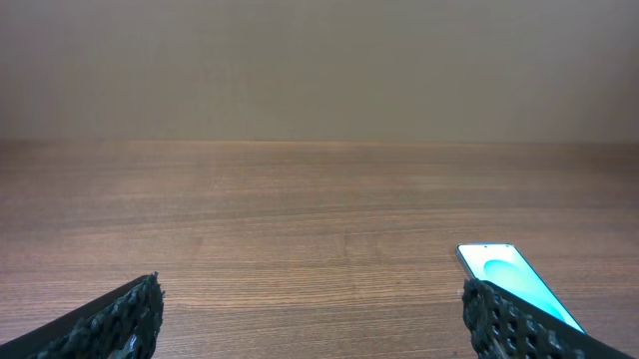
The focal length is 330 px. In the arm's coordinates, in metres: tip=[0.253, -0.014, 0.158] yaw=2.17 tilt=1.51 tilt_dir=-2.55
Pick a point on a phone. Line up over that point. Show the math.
Phone: at (493, 262)
Going straight down, the gripper lands: below the image
Gap right in the image ≈ 0.197 m
Gap up in the image ≈ 0.195 m
Image right, in the arm's axes = (cos(yaw), sin(yaw)) = (cos(2.17), sin(2.17)) = (-0.564, 0.826)
Image up, in the arm's axes = (-sin(yaw), cos(yaw)) = (-0.826, -0.564)
Move = gap right × image right + gap up × image up = 0.197 × (-0.564, 0.826) + 0.195 × (-0.826, -0.564) = (-0.272, 0.053) m
Target = tip + move = (0.253, -0.014) + (-0.272, 0.053) = (-0.019, 0.039) m
Distance to move = √((-0.272)² + 0.053²) = 0.277 m
Lined up already (within 0.02 m)? 0.277 ≥ 0.02, so no
